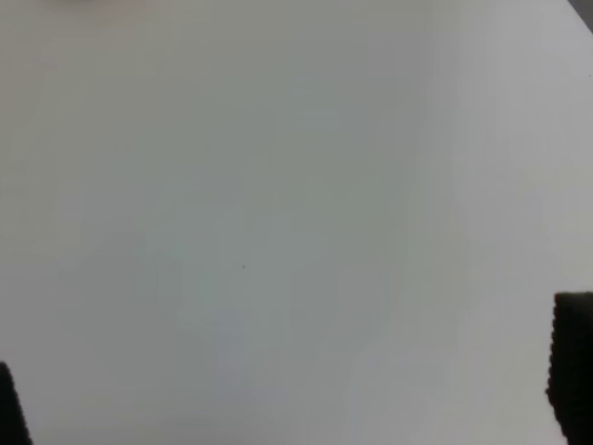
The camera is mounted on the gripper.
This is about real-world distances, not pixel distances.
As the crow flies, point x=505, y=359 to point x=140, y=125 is 25.2 cm.
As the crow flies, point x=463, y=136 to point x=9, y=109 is 28.5 cm.
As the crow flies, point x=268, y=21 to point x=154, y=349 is 24.3 cm.
